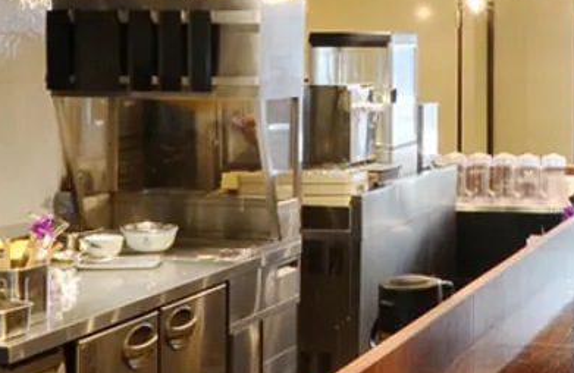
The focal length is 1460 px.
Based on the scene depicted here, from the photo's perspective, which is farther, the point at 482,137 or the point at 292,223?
the point at 482,137

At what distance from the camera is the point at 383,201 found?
8171 millimetres

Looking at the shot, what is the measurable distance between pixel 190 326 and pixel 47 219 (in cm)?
78

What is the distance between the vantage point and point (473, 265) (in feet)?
32.5

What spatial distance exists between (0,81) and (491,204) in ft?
12.8

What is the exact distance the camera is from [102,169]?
23.9ft

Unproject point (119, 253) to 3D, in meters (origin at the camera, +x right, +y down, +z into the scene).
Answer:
(-0.74, 0.30, 6.60)

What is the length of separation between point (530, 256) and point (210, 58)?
194cm

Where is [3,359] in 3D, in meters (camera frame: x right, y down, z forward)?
(-0.86, 0.53, 4.55)

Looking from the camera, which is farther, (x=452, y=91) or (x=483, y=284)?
(x=452, y=91)

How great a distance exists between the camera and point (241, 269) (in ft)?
21.2

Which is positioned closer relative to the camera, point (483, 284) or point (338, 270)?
point (483, 284)

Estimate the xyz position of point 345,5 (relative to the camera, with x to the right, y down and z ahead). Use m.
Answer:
(0.46, -1.42, 11.47)

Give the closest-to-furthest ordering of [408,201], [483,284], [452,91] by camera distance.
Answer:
1. [483,284]
2. [408,201]
3. [452,91]

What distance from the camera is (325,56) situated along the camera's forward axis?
949 centimetres

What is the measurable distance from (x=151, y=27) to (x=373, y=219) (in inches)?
77.0

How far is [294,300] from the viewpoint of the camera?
7104 mm

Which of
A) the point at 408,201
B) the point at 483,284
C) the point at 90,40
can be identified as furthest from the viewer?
the point at 408,201

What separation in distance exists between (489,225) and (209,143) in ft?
10.3

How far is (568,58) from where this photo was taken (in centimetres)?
1195

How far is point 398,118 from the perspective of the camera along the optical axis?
30.2ft

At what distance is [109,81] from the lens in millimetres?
6713

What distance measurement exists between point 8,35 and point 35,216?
2.92ft
